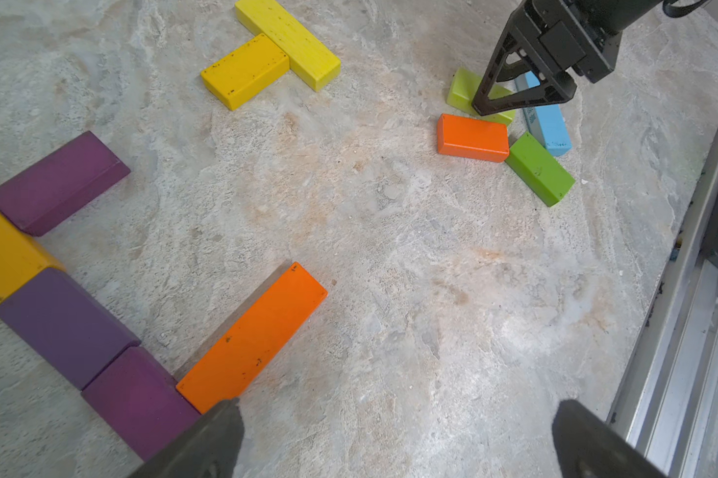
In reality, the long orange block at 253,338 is 0.029 meters wide.
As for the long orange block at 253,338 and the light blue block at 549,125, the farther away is the light blue block.
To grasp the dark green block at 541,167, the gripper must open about 0.033 meters.
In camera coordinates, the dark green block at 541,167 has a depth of 0.279 meters.
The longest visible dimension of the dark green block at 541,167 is 0.059 meters.
